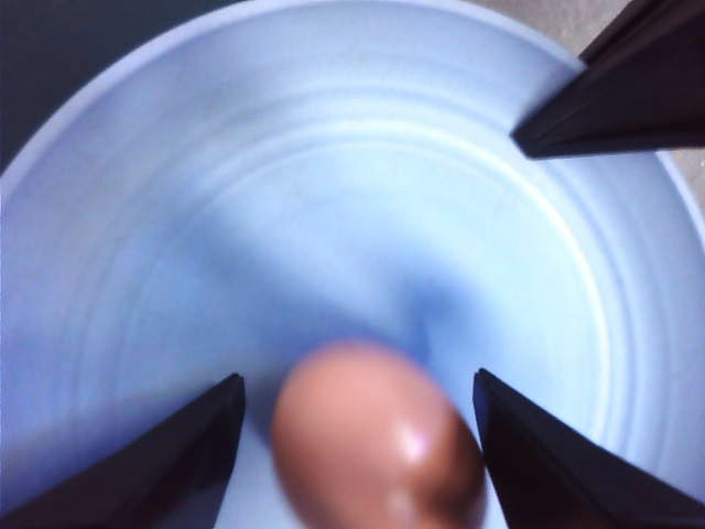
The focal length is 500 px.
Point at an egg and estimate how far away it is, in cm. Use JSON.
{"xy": [376, 451], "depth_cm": 10.4}
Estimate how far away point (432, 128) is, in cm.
15.0
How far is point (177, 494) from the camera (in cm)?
8.7
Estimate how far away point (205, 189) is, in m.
0.14
